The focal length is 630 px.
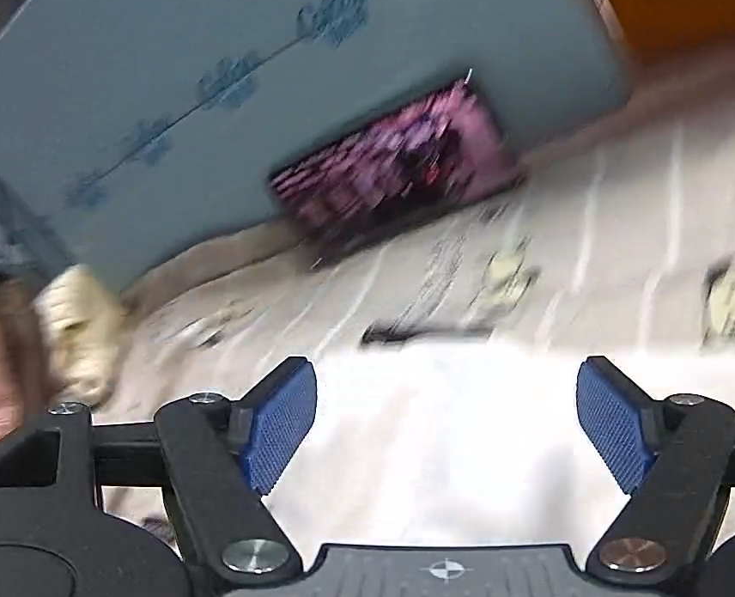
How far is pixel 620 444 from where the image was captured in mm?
106

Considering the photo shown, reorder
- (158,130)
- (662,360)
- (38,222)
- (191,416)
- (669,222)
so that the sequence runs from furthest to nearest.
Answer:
(38,222)
(158,130)
(669,222)
(662,360)
(191,416)

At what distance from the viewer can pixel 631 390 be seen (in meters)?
0.11

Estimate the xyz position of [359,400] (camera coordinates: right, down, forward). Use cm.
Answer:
(-0.4, 4.3, 26.8)

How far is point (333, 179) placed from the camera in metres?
0.39

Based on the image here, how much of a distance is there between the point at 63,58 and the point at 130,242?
0.16 meters

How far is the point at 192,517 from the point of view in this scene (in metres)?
0.07

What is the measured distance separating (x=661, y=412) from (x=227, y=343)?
35.0 centimetres

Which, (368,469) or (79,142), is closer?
(368,469)

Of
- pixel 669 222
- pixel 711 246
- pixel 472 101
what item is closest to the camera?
pixel 711 246

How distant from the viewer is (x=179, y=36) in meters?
0.36

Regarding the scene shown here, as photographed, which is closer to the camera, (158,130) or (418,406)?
(418,406)

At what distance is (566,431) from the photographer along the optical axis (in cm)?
19.9

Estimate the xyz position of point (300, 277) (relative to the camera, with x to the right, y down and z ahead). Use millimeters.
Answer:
(-45, -14, 425)

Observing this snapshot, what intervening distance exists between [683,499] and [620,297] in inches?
6.85

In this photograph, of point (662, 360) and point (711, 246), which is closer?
point (662, 360)

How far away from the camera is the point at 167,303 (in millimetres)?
500

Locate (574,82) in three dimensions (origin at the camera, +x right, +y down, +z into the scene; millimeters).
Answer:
(116, -122, 335)

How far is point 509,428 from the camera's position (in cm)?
21.2

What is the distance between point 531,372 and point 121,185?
355 mm

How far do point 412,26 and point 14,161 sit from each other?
34.6 centimetres

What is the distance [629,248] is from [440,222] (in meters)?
0.13

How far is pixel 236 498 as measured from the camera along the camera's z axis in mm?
71
